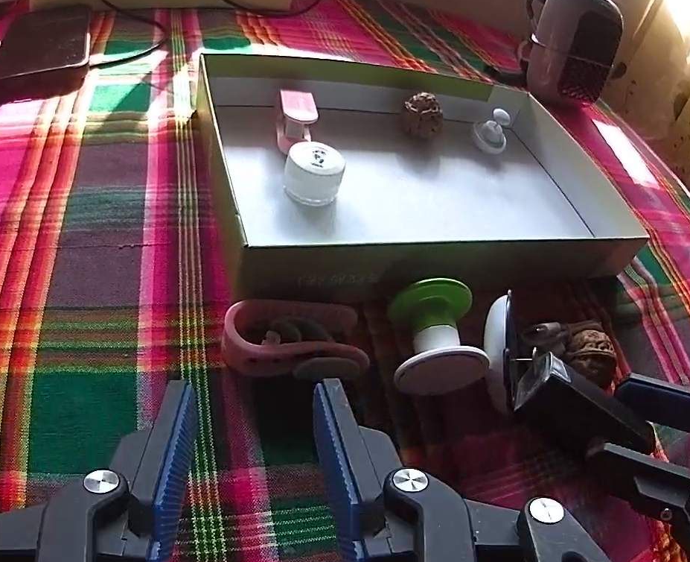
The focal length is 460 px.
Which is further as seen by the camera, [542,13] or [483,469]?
[542,13]

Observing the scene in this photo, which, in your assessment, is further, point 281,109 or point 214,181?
point 281,109

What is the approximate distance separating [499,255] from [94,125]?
214mm

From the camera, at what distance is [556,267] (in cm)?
21.2

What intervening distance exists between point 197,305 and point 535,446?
14.5 cm

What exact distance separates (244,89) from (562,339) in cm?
21.2

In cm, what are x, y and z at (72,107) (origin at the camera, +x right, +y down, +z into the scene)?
(-15.3, -10.2, 21.6)

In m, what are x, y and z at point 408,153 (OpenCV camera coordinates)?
(0.039, -0.075, 0.264)

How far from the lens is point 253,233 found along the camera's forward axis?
0.622 ft

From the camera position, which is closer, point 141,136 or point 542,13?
point 141,136

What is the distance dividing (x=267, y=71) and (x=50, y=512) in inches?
9.46

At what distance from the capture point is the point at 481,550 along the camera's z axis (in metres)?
0.070

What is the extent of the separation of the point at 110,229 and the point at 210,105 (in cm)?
7.0

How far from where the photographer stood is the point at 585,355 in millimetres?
178

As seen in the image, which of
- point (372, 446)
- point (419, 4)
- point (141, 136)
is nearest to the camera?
point (372, 446)

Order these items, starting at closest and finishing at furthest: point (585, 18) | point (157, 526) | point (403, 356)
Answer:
point (157, 526), point (403, 356), point (585, 18)

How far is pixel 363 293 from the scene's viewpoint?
0.179m

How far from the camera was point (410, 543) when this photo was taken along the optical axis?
2.74 inches

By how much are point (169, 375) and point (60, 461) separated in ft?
0.154

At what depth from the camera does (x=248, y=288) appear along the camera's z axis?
6.11 inches

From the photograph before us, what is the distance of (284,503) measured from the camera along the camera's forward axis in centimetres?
12.8

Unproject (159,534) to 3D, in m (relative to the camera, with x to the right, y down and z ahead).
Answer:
(-0.030, 0.045, 0.067)

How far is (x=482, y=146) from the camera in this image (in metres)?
0.284
